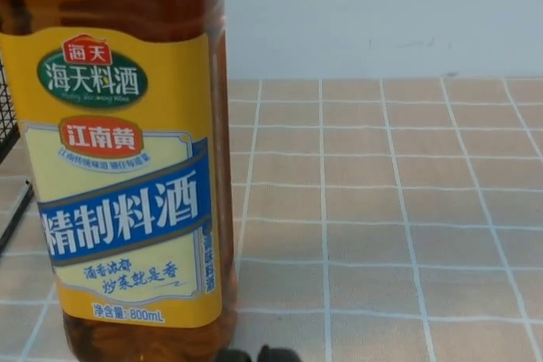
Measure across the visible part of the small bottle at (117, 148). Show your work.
Physical size: about 7.6 cm
Endpoints: (28, 152), (227, 144)
Size in the image = sqrt((227 - 28)^2 + (152 - 144)^2) = 199 px
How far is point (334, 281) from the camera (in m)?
0.383
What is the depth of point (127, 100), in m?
0.247
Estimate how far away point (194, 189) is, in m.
0.268
